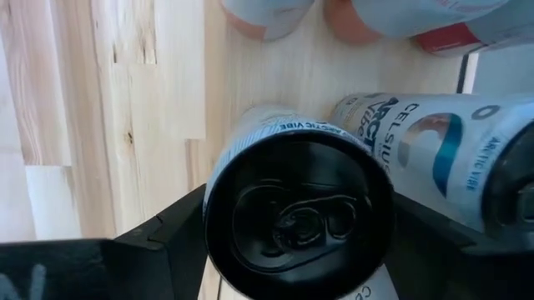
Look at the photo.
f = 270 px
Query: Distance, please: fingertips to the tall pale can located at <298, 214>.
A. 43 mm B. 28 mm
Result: B. 28 mm
